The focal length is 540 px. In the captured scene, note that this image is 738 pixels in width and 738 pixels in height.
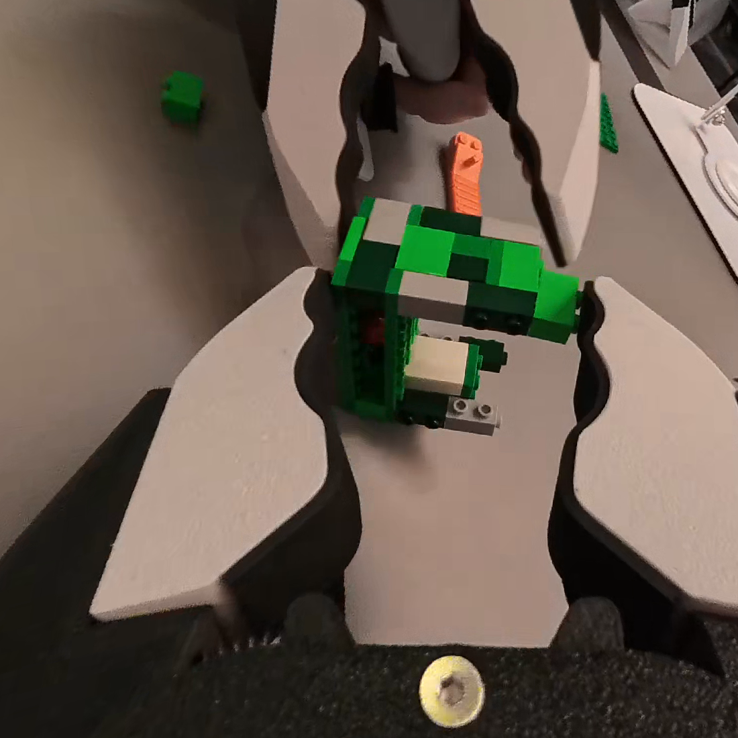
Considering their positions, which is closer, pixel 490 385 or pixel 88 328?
pixel 88 328

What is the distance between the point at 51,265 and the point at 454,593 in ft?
0.49

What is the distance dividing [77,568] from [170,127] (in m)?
0.17

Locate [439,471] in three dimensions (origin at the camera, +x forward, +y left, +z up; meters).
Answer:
(0.188, -0.026, -0.034)

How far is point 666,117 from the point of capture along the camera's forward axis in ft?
1.36

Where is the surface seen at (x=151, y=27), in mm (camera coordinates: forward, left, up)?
(212, 81, 132)

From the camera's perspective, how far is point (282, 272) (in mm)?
194

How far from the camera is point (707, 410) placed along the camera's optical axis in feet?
0.26

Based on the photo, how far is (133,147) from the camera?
189 mm

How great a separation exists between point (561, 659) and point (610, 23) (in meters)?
0.58

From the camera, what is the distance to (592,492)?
71mm

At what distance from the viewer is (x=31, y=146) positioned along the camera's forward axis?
174mm

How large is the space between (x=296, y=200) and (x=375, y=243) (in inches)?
1.33

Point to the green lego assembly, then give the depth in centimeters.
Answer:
(434, 301), 12.4 centimeters

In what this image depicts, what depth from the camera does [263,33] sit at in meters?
0.15

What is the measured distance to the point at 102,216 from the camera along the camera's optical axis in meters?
0.17

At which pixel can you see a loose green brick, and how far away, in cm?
[182, 97], 19.4 cm
